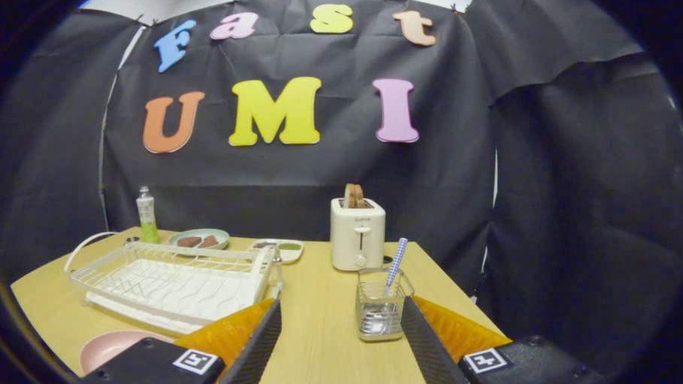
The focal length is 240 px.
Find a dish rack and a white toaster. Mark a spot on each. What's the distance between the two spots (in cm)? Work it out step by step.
Dish rack: pixel (174, 286), depth ≈ 37.7 cm
White toaster: pixel (358, 225), depth ≈ 53.7 cm
Gap across the image ≈ 40.1 cm
Depth gap = 53.7 - 37.7 = 16.0 cm
Straight-line distance = sqrt(gap across the image^2 + depth gap^2) = sqrt(40.1^2 + 16.0^2) = 43.2 cm
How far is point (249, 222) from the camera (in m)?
0.860
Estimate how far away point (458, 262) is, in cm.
92.9
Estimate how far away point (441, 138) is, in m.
0.868
